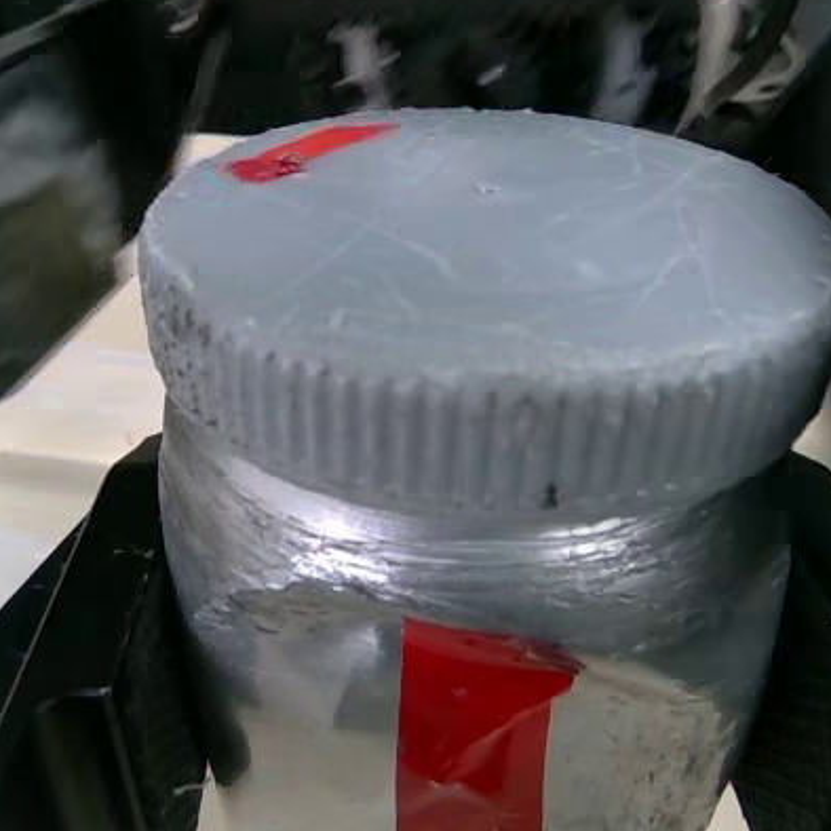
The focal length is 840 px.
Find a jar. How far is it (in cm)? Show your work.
Position in the image: (479, 716)
Edge pixels: (163, 495), (775, 495)
Size in the image = 775 − 163 = 612 px
Actual size ≈ 4.6 cm
Depth = focal length × actual size ÷ size in the image = 840 × 4.6 ÷ 612 = 6.3 cm
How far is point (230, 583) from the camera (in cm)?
6.0
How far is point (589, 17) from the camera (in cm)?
8.1
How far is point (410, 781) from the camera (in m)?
0.062
